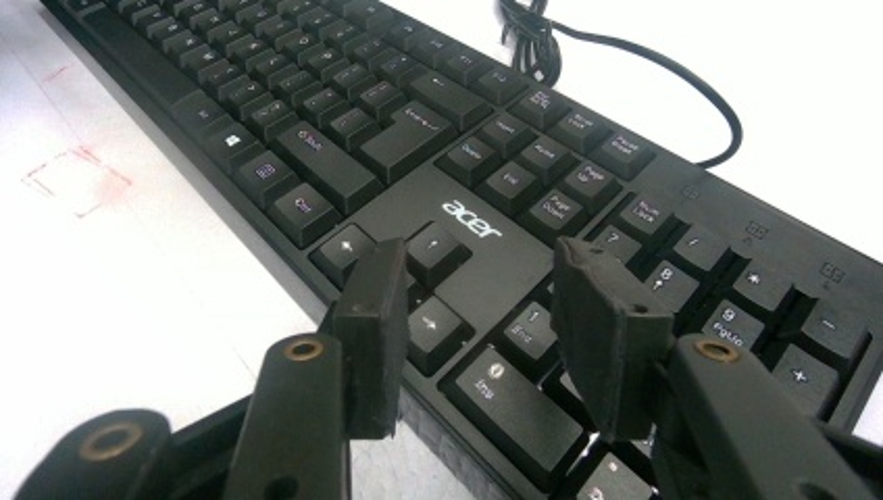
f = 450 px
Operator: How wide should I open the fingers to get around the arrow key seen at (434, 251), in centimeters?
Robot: I'd say 1.8 cm.
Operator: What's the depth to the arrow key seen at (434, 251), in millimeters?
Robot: It's about 141 mm away.
